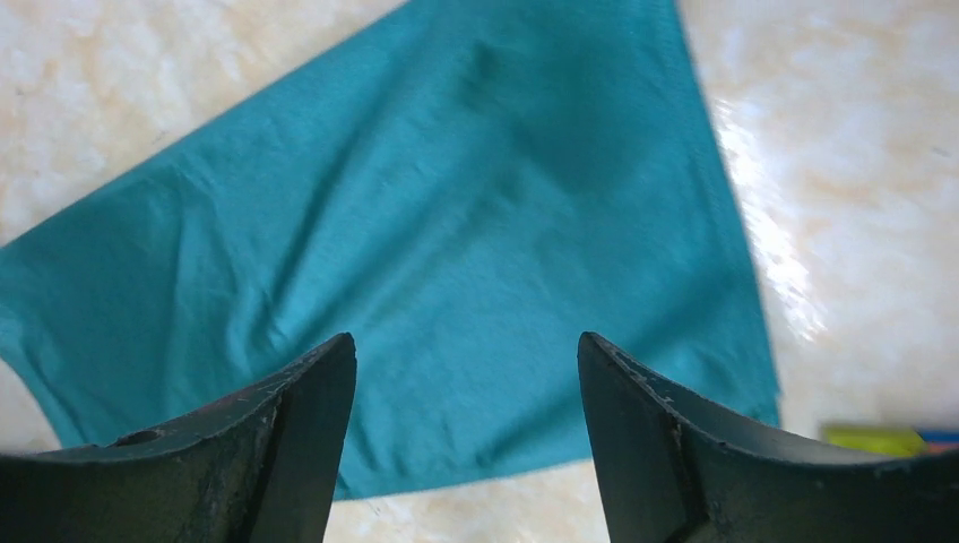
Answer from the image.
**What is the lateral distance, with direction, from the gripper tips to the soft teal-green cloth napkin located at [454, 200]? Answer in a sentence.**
The side offset from the fingertips to the soft teal-green cloth napkin located at [454, 200] works out to 8 mm left.

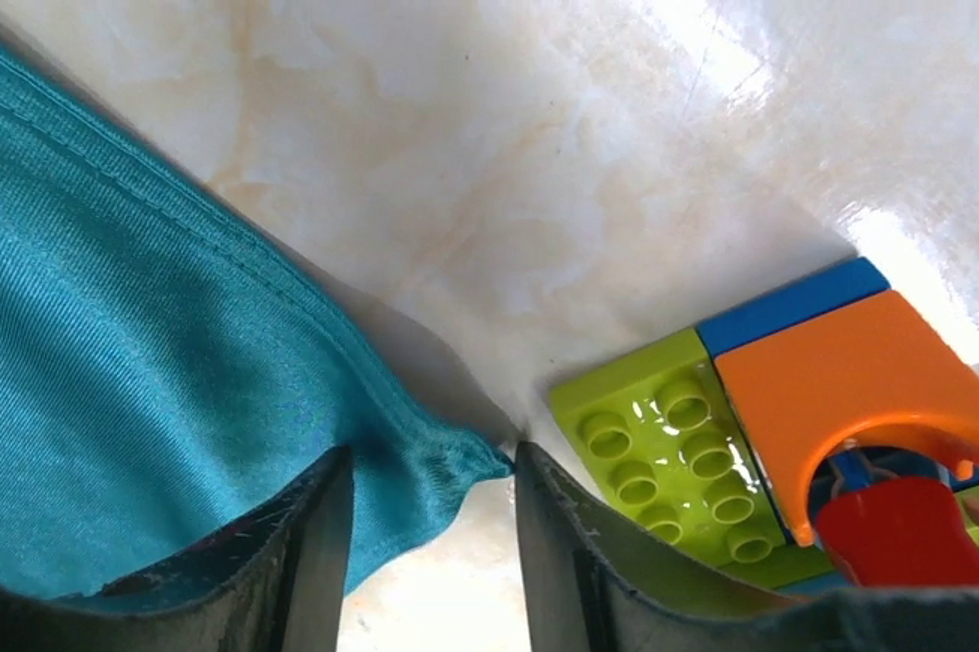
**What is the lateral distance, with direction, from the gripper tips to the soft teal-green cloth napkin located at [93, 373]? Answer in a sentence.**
The side offset from the fingertips to the soft teal-green cloth napkin located at [93, 373] works out to 70 mm left.

